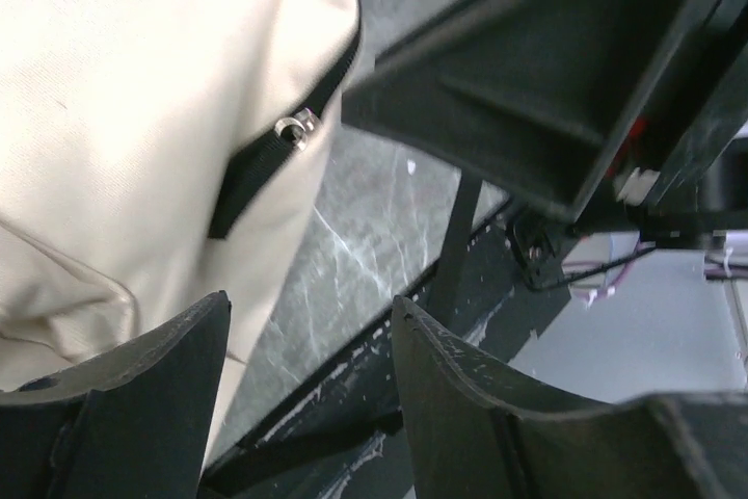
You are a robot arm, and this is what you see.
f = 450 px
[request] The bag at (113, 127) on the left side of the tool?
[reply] yep
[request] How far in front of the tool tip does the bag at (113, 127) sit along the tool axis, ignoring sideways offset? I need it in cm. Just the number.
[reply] 3.4
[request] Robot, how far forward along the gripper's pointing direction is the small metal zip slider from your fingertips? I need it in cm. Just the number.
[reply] 6.3
